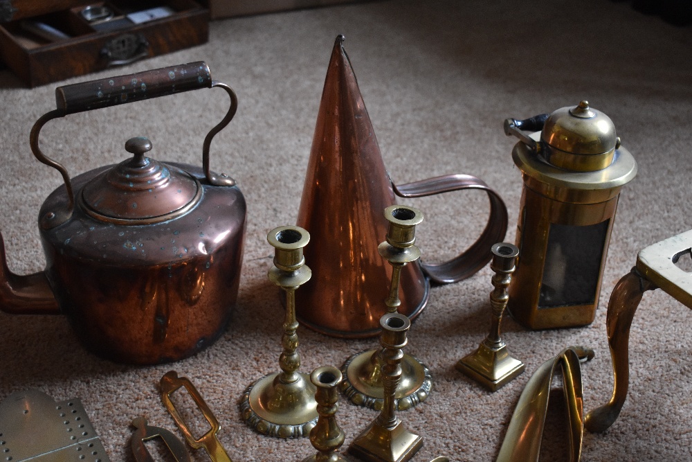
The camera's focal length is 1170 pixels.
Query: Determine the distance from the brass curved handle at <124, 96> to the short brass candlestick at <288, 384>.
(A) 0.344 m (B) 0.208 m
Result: (A)
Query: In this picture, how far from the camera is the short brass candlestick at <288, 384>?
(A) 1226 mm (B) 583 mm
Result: (A)
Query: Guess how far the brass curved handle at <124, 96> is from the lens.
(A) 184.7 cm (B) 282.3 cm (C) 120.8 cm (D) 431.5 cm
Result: (C)
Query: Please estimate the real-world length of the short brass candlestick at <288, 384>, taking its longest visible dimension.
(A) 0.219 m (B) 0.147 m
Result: (A)
